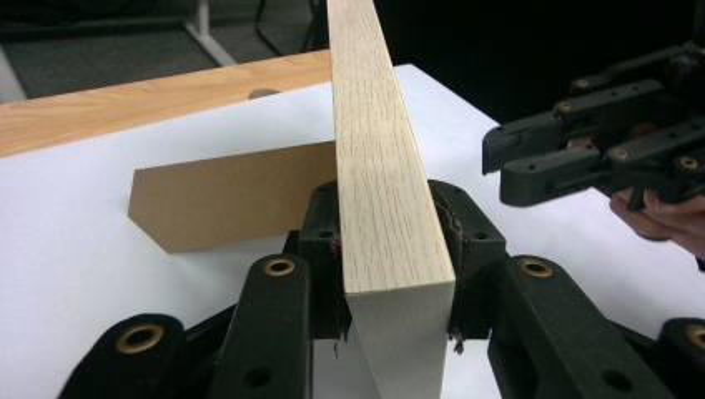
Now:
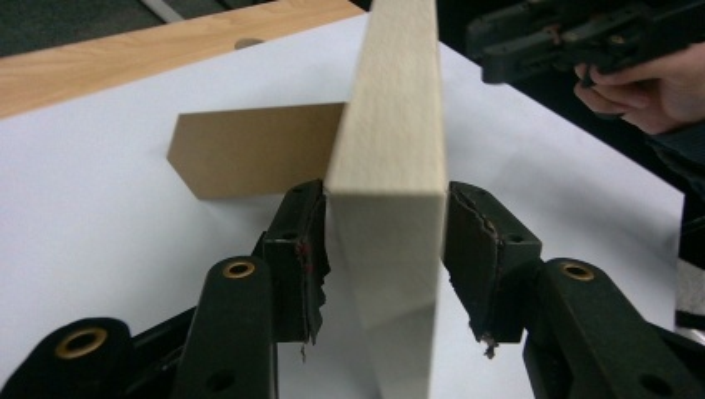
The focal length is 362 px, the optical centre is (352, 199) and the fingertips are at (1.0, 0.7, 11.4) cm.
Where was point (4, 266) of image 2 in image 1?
out of view
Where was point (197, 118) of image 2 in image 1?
[154, 172]
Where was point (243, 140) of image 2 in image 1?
[208, 190]
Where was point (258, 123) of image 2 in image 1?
[222, 173]
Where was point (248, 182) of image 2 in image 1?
[219, 232]
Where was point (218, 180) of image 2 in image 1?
[187, 232]
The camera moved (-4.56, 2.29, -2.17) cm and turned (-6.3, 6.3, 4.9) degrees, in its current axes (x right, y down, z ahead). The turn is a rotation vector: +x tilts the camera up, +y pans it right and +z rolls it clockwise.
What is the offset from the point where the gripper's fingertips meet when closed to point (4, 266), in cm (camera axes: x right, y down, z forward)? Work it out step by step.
In image 1: out of view, so can't triangulate
Estimated depth ≈ 20.0 cm
Right of the camera ≈ -19.4 cm
Down from the camera ≈ 3.7 cm
From the fingertips = (right, down, depth) - fingertips = (-19.4, 3.7, 20.0) - (1.0, 0.7, 11.4) = (-20.4, 3.0, 8.6) cm
Between the fingers? no
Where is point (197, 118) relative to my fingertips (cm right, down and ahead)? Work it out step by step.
In image 1: (154, 172)
Lens distortion: small
Corrected for the turn = (154, 172) rotated by (6.3, -6.3, -4.9) degrees = (92, 148)
Shift in x = 92 - 197 = -105 px
Pixels from centre = 92 - 352 = -260 px
Depth = (focal length * move right - pixels from centre * move ahead) / shift = (362 * (-4.56) - (-260) * (-2.17)) / (-105) = (-1650.72 - 564.2) / (-105) = -2214.92 / (-105) = 21.1 cm
Right of the camera = (x - centre x) * depth / focal length = (197 - 352) * 21.1 / 362 = -9.0 cm
Down from the camera = (y - centre y) * depth / focal length = (118 - 199) * 21.1 / 362 = -4.7 cm
From the fingertips = (right, down, depth) - fingertips = (-9.0, -4.7, 21.1) - (1.0, 0.7, 11.4) = (-10.0, -5.4, 9.7) cm
Between the fingers? no
